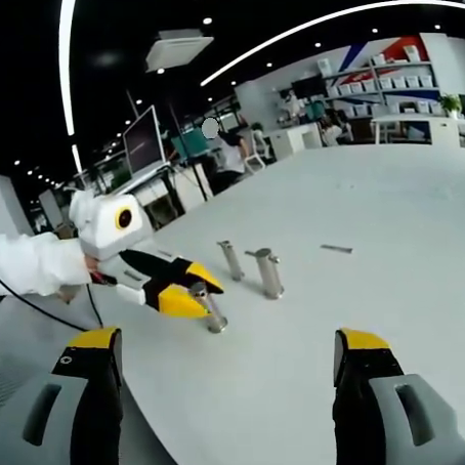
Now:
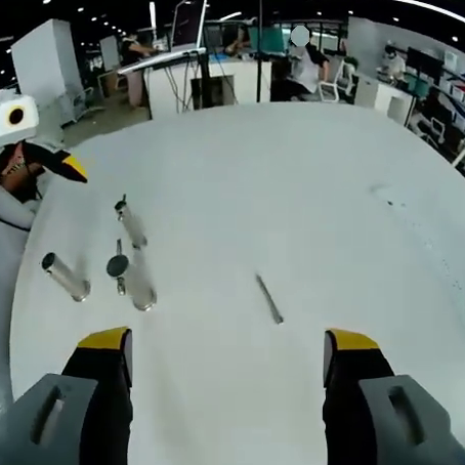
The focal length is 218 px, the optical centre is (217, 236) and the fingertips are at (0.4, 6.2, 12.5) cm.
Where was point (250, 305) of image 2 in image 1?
[329, 256]
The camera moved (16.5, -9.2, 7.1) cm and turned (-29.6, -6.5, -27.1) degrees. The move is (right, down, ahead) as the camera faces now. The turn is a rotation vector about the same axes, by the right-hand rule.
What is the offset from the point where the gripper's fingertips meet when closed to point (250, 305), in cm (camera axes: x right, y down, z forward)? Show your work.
In image 1: (329, 256)
Lens distortion: too large to triangulate
Depth ≈ 18.9 cm
Right of the camera ≈ 3.0 cm
Down from the camera ≈ 6.3 cm
From the fingertips = (right, down, depth) − fingertips = (3.0, 6.3, 18.9) − (0.4, 6.2, 12.5) = (2.6, 0.1, 6.4) cm
If I closed now, would that point be between the fingertips? no
